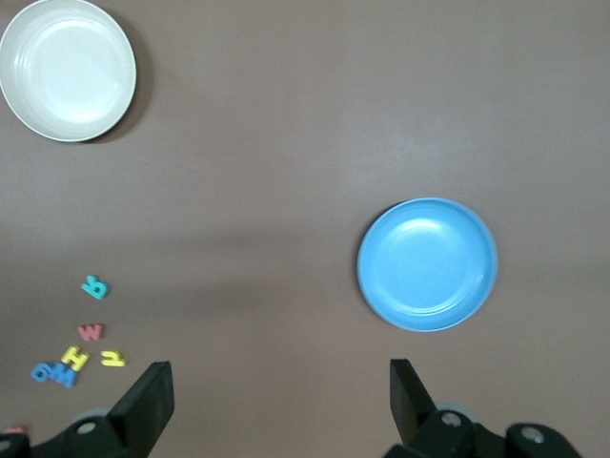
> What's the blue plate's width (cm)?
20.0
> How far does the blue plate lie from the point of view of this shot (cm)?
54.9
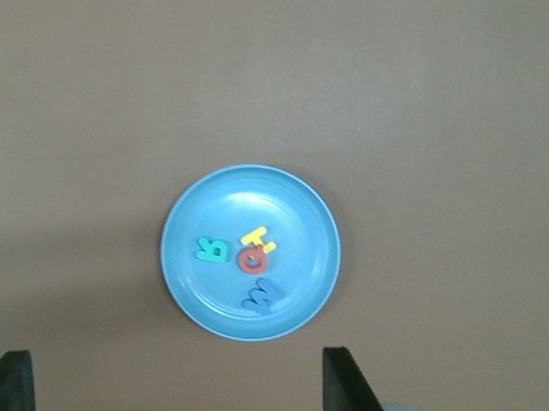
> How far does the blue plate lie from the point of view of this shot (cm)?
56.1
